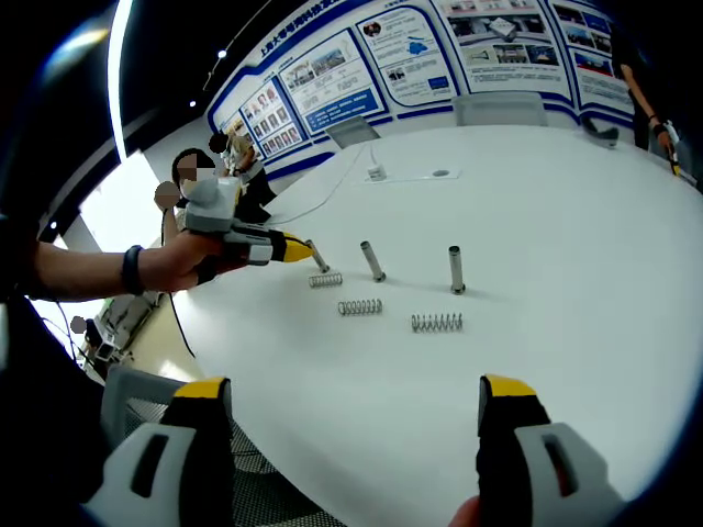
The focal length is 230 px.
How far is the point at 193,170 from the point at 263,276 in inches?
10.87

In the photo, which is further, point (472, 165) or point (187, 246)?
point (472, 165)

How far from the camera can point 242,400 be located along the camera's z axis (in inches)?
9.16

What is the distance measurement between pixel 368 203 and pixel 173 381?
49.7 cm

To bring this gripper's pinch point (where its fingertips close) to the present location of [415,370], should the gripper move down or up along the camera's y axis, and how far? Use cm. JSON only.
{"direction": "down", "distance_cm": 2.9}

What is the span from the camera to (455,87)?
1384 mm

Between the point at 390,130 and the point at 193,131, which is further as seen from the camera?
the point at 193,131

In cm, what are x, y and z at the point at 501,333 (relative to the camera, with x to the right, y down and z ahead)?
(13.7, 5.8, 18.2)

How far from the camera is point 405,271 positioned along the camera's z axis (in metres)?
0.295

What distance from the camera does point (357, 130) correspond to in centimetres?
156.9

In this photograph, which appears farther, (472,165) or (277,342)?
(472,165)

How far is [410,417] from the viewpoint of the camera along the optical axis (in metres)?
0.163

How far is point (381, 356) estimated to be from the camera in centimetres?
21.9

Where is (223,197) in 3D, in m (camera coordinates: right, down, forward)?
(-0.154, -0.087, 0.227)

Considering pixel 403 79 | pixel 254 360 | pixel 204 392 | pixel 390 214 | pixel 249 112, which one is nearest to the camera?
pixel 204 392

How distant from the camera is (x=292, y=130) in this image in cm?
266.0

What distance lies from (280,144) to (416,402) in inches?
143.55

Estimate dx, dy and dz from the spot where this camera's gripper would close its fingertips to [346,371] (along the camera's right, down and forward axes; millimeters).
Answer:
(-14, 40, 95)

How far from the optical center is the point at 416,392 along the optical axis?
17.8 centimetres

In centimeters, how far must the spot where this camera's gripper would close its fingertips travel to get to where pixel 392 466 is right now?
9.7

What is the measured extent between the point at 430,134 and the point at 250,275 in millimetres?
879

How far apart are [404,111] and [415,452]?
2451 millimetres

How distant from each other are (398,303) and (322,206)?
40.6 centimetres

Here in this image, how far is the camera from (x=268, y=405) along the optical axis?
216 millimetres

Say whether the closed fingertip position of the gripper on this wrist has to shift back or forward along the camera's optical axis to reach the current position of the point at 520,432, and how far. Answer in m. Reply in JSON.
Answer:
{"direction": "back", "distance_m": 0.076}

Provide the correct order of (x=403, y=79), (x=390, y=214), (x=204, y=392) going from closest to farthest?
1. (x=204, y=392)
2. (x=390, y=214)
3. (x=403, y=79)

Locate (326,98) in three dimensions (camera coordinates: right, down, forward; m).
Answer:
(-0.334, -1.978, 2.074)
